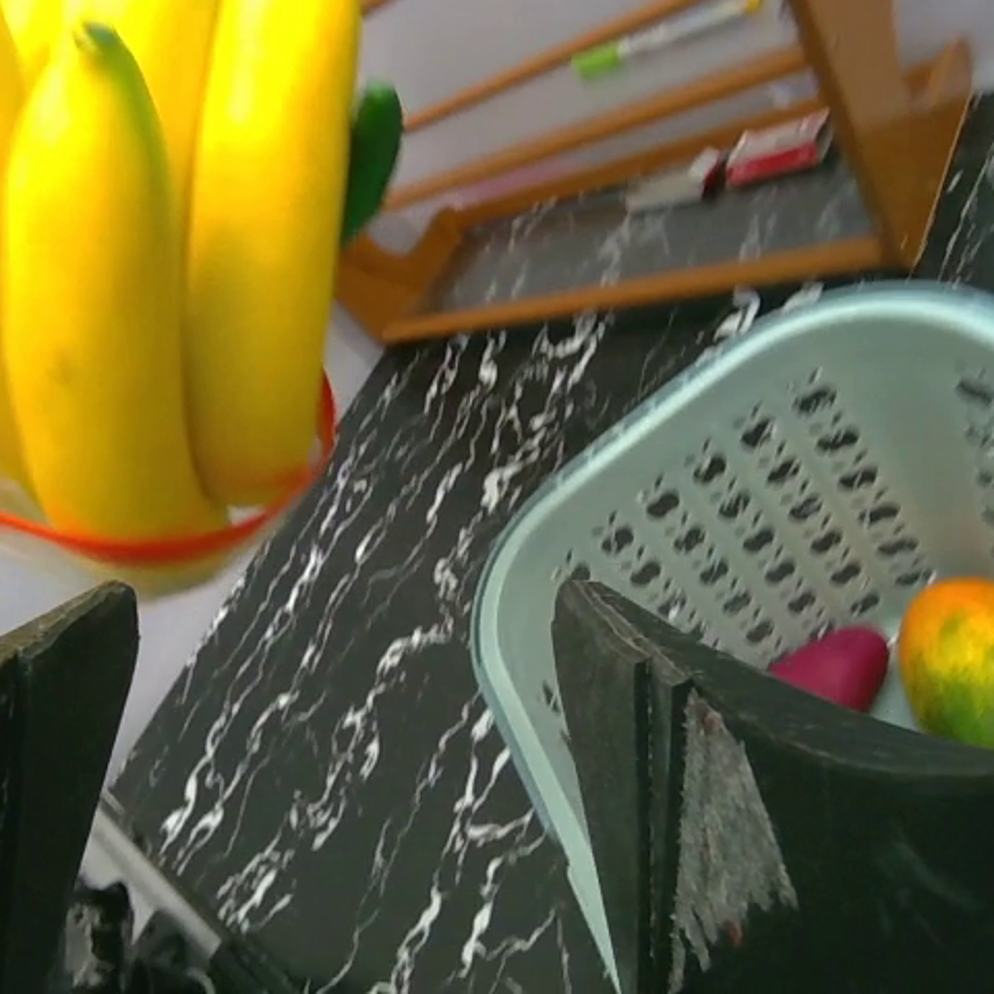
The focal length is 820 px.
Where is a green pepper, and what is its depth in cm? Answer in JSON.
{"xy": [373, 145], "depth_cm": 18.1}
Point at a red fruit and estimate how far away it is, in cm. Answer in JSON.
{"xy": [835, 667], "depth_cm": 34.2}
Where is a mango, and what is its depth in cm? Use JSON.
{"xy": [980, 663], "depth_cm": 28.4}
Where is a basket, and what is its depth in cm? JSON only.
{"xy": [700, 477], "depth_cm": 31.1}
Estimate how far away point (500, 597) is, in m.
0.299
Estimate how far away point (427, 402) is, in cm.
74.7
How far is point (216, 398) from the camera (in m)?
0.182
